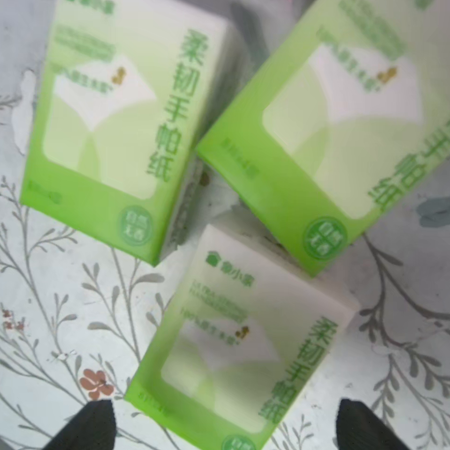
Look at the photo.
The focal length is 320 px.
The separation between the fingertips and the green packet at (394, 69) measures 103 mm.
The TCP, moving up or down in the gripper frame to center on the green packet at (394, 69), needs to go 89 mm up.
